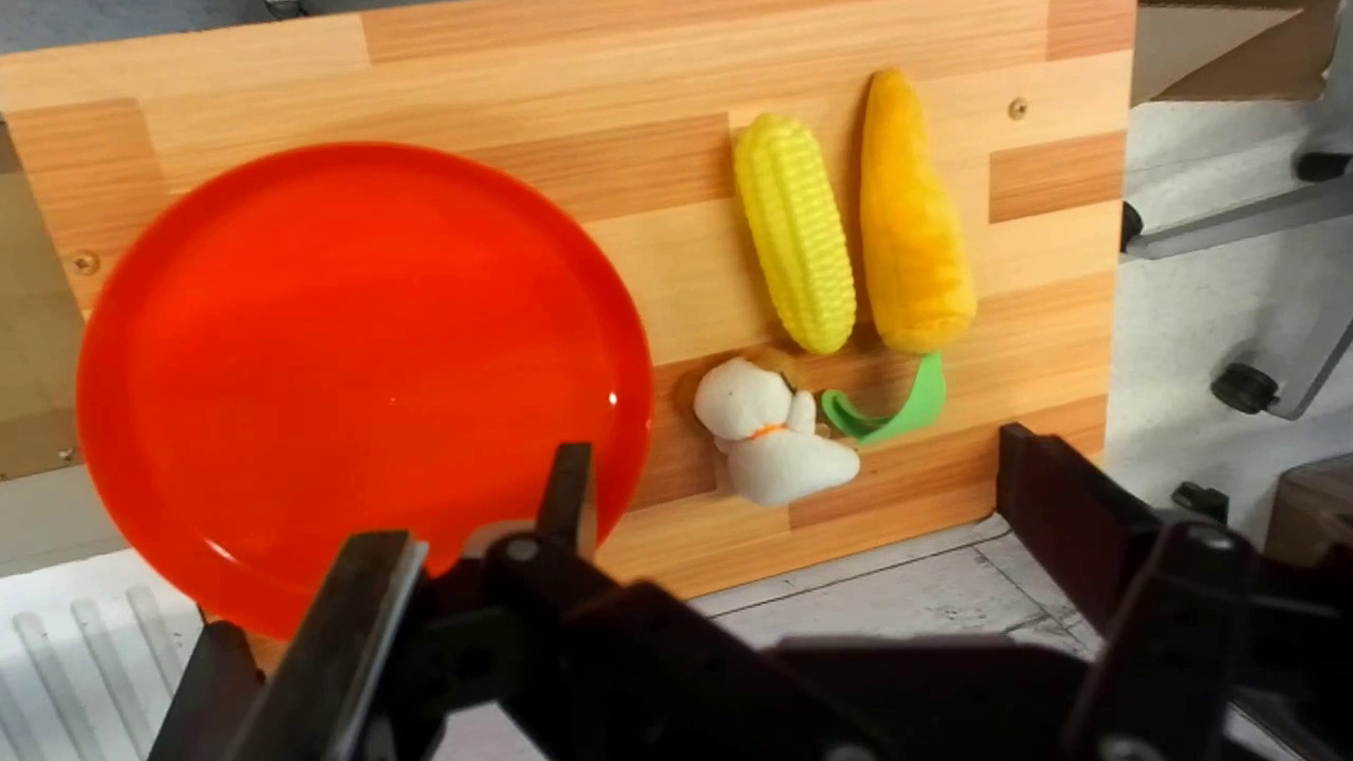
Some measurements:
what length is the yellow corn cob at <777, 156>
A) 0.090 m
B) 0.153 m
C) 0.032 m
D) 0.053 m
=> A
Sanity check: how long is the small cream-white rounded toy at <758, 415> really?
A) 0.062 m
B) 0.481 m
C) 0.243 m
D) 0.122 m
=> A
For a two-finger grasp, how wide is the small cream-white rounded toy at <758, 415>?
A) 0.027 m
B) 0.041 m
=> B
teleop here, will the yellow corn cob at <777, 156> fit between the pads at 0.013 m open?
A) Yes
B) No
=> B
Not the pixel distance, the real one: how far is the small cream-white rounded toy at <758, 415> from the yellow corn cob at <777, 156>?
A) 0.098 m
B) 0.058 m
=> A
